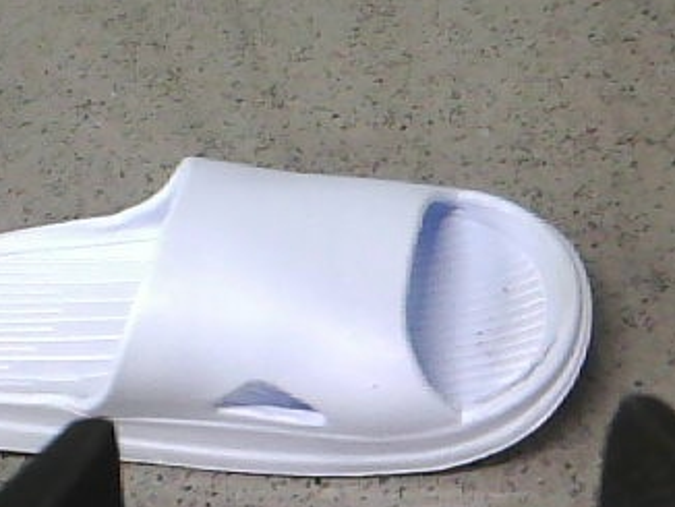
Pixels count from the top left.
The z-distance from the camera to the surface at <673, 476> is 94 mm.
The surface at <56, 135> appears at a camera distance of 450 mm.
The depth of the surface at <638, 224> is 325 mm.
